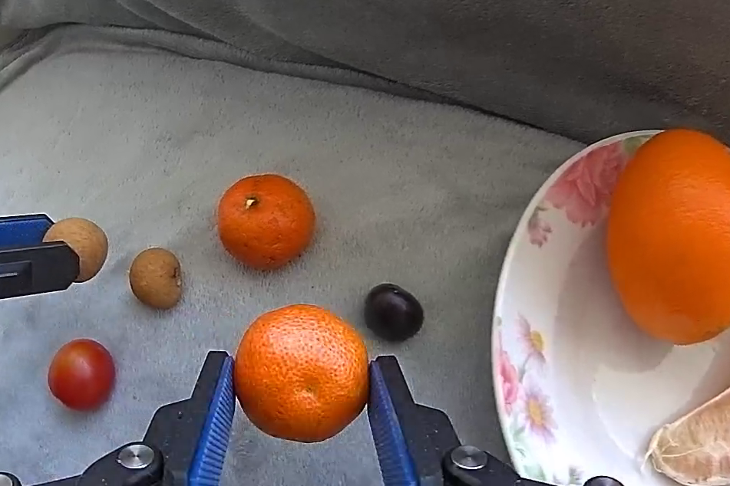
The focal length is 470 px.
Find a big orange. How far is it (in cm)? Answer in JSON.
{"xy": [299, 364], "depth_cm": 11.1}
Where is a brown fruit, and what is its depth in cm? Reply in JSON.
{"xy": [154, 274], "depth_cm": 20.2}
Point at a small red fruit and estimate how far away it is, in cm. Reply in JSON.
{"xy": [82, 367], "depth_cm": 19.0}
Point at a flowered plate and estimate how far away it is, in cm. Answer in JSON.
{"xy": [585, 388], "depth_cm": 14.7}
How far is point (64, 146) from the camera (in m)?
0.288
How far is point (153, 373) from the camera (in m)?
0.202
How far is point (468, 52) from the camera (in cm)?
18.8
